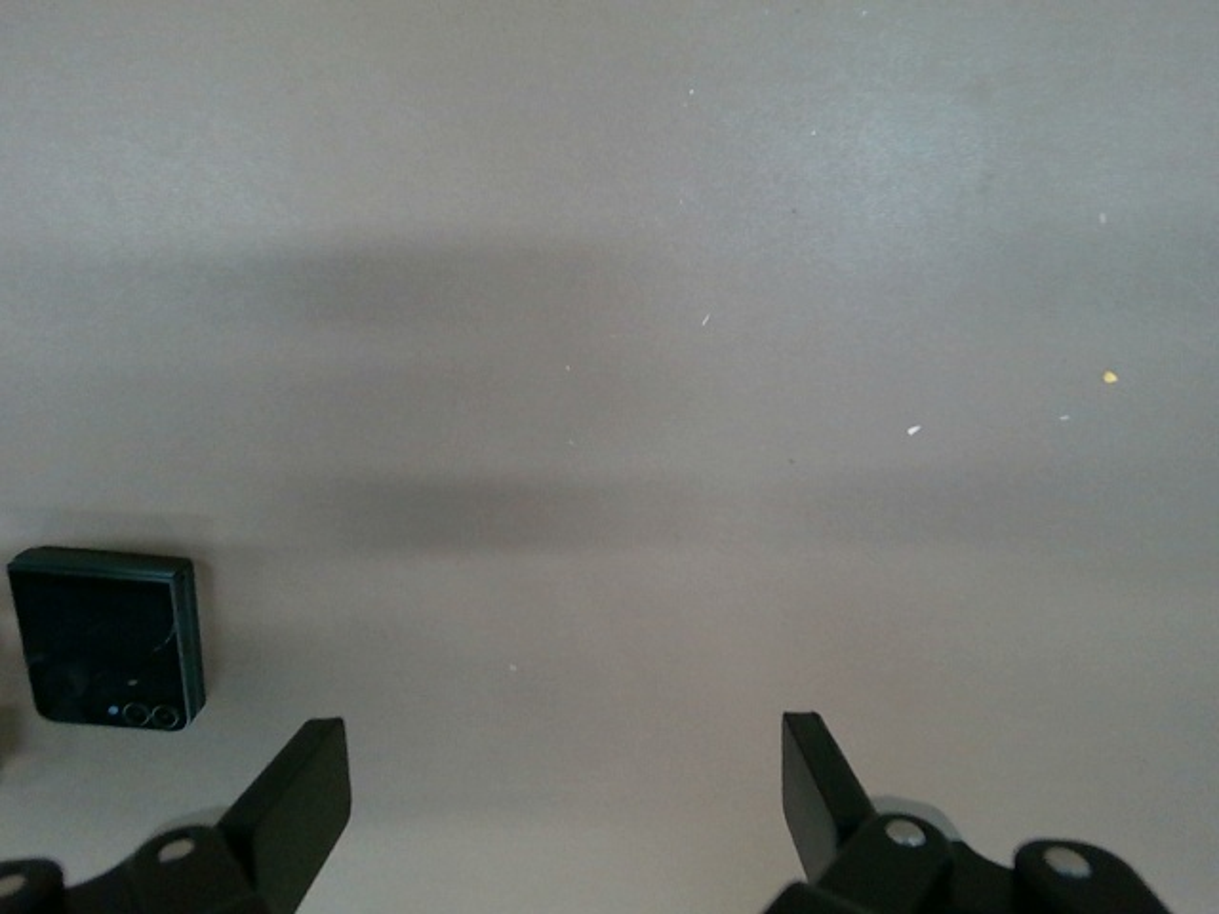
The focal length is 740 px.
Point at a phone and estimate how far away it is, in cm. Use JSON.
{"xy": [107, 636], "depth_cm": 32.5}
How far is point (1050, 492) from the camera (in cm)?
31.4
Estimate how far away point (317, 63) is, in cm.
26.7
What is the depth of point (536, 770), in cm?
36.2
